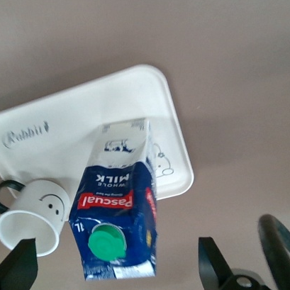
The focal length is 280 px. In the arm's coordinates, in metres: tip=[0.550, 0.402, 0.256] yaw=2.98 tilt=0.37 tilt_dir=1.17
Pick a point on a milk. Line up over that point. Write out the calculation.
Milk: pixel (116, 212)
Going straight down, the gripper lands at: (142, 100)
Error right in the picture ≈ -0.011 m
Error up in the picture ≈ -0.035 m
Picture right, in the arm's axes = (cos(yaw), sin(yaw)) = (cos(2.98), sin(2.98)) = (-0.987, 0.161)
Picture up, in the arm's axes = (-sin(yaw), cos(yaw)) = (-0.161, -0.987)
Move = error right · picture right + error up · picture up = -0.011 · (-0.987, 0.161) + (-0.035) · (-0.161, -0.987) = (0.016, 0.033) m
New position = tip + move = (0.550, 0.402) + (0.016, 0.033) = (0.566, 0.435) m
Distance to move = √(0.016² + 0.033²) = 0.037 m
Lined up already (within 0.02 m)? 0.037 ≥ 0.02, so no
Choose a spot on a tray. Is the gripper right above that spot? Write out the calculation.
Tray: pixel (48, 138)
Going straight down, the gripper lands at: (142, 100)
Error right in the picture ≈ -0.147 m
Error up in the picture ≈ -0.062 m
Picture right, in the arm's axes = (cos(yaw), sin(yaw)) = (cos(2.98), sin(2.98)) = (-0.987, 0.161)
Picture up, in the arm's axes = (-sin(yaw), cos(yaw)) = (-0.161, -0.987)
Move = error right · picture right + error up · picture up = -0.147 · (-0.987, 0.161) + (-0.062) · (-0.161, -0.987) = (0.155, 0.038) m
New position = tip + move = (0.550, 0.402) + (0.155, 0.038) = (0.705, 0.440) m
Distance to move = √(0.155² + 0.038²) = 0.160 m
Lined up (within 0.02 m)? 0.160 ≥ 0.02, so no
